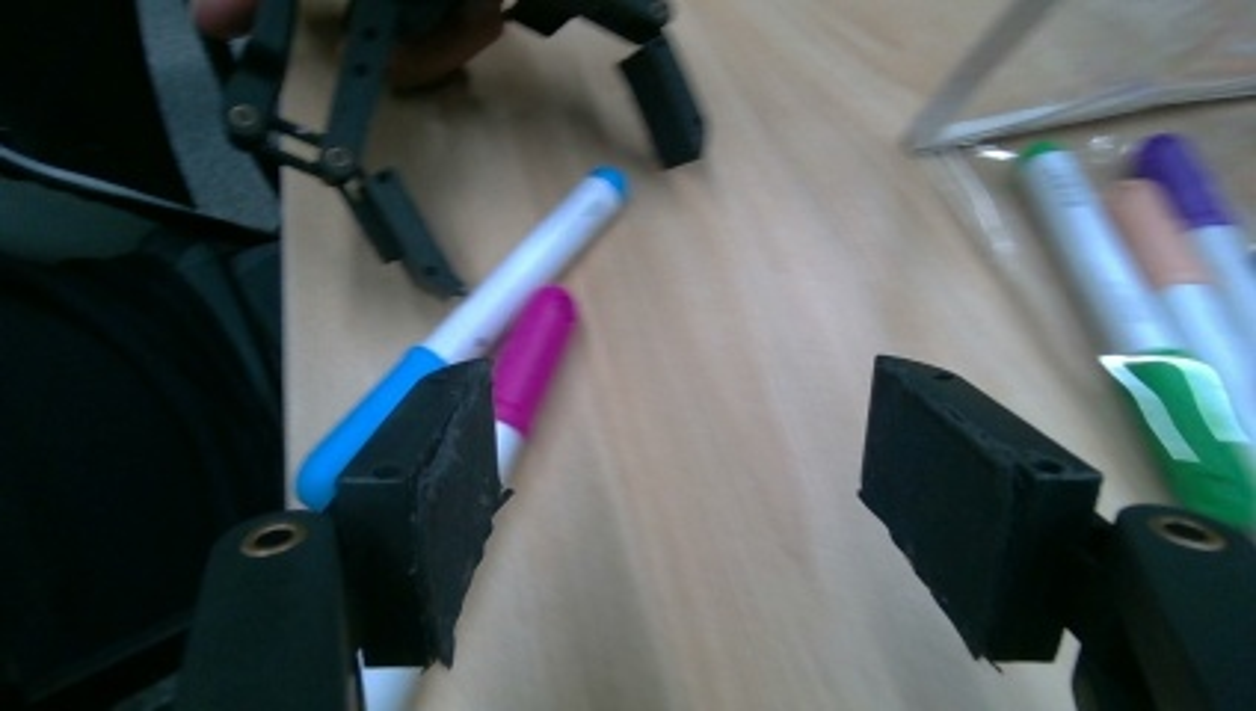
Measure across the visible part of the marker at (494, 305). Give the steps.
True size ≈ 13.3 cm
Edges: (299, 497), (624, 178)
Apparent size = √((624 - 299)² + (497 - 178)²) = 455 px
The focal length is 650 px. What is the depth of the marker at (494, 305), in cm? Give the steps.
Distance from the camera = focal length × true size / apparent size = 650 × 13.3 / 455 = 19.0 cm
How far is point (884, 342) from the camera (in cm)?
19.5
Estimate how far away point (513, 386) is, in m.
0.165
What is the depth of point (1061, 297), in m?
0.205
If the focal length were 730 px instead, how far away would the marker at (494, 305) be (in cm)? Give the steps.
Distance from the camera = focal length × true size / apparent size = 730 × 13.3 / 455 = 21.3 cm
